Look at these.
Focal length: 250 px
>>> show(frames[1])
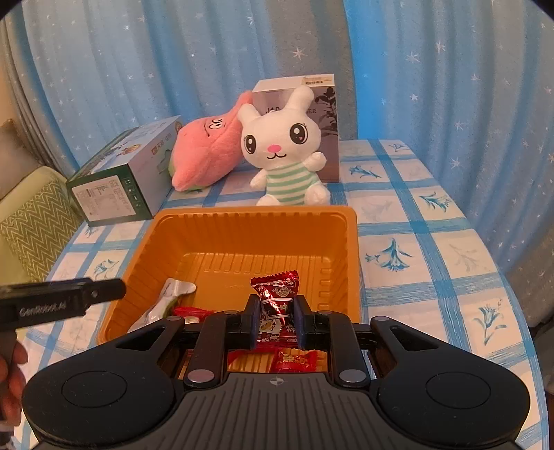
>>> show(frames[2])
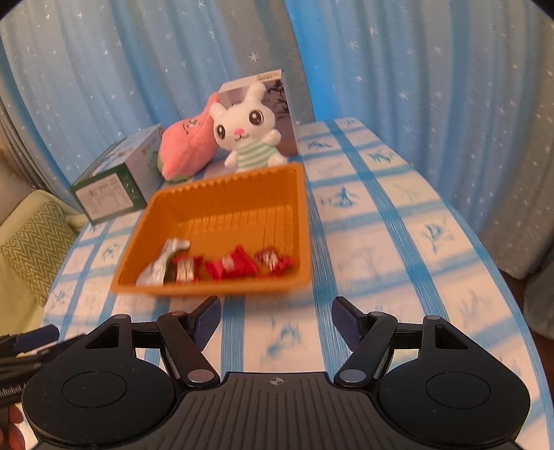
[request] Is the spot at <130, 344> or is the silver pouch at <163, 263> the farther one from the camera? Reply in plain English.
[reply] The silver pouch at <163, 263>, it's more distant.
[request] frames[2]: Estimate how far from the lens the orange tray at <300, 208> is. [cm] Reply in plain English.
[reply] I'd say 32.6 cm.
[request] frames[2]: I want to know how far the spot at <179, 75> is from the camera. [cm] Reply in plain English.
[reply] The spot at <179, 75> sits about 65.2 cm away.
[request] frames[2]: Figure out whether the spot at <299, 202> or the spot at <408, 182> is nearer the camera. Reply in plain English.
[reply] The nearer one is the spot at <299, 202>.
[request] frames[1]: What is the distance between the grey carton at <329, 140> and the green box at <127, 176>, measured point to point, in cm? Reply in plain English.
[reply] I get 36.4 cm.
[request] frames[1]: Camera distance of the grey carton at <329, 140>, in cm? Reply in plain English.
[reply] Estimated at 40.8 cm.
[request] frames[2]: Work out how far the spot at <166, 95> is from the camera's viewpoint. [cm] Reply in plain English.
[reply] Approximately 72.0 cm.
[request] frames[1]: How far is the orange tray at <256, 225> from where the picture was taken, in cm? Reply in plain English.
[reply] It's roughly 32.9 cm from the lens.
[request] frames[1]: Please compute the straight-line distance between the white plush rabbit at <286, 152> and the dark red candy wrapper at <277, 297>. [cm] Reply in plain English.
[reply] The distance is about 26.1 cm.
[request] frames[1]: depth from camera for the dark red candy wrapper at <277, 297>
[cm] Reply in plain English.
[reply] Roughly 14.3 cm from the viewpoint.
